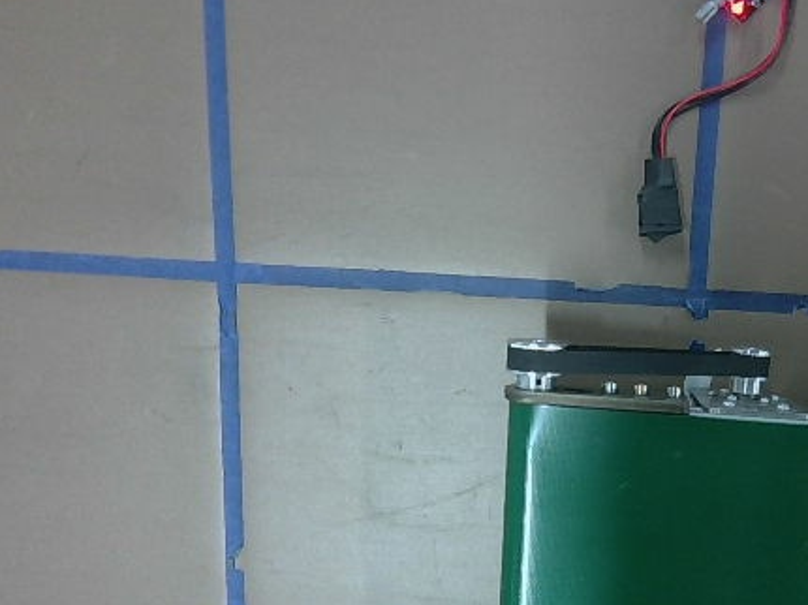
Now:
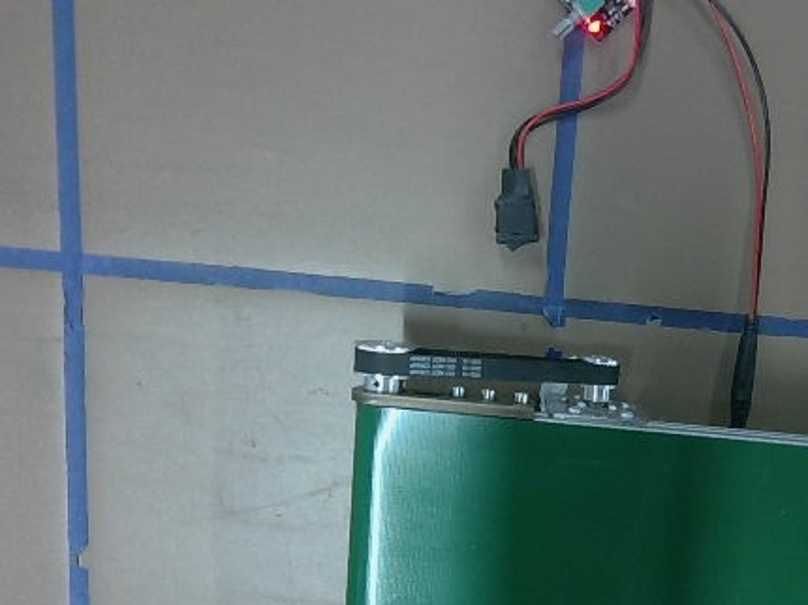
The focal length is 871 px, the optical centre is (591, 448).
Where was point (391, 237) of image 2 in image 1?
[533, 234]
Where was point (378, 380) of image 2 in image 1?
[531, 378]
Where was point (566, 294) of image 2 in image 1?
[710, 285]
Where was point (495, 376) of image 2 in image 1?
[647, 371]
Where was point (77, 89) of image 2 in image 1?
[229, 102]
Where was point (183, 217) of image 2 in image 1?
[330, 223]
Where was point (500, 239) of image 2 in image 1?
[643, 231]
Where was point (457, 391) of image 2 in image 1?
[609, 387]
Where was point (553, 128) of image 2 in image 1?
[696, 115]
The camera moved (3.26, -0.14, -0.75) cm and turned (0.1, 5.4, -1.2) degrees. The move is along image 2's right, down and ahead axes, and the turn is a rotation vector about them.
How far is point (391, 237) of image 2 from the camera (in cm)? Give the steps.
In image 1: (533, 234)
Lens distortion: small
Without the rotation = (533, 234) rotated by (-0.1, -5.4, 1.2) degrees = (454, 231)
Shift in x = 454 − 391 = 63 px
Pixels from centre = 454 − 591 = -137 px
Depth = (focal length × move right − pixels from centre × move ahead) / shift = (871 × 3.26 − (-137) × (-0.75)) / 63 = (2839.46 − 102.75) / 63 = 2736.71 / 63 = 43.4 cm
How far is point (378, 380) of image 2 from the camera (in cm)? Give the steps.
In image 1: (531, 378)
Lens distortion: small
Without the rotation = (531, 378) rotated by (-0.1, -5.4, 1.2) degrees = (449, 377)
Shift in x = 449 − 378 = 71 px
Pixels from centre = 449 − 591 = -142 px
Depth = (focal length × move right − pixels from centre × move ahead) / shift = (871 × 3.26 − (-142) × (-0.75)) / 71 = (2839.46 − 106.5) / 71 = 2732.96 / 71 = 38.5 cm
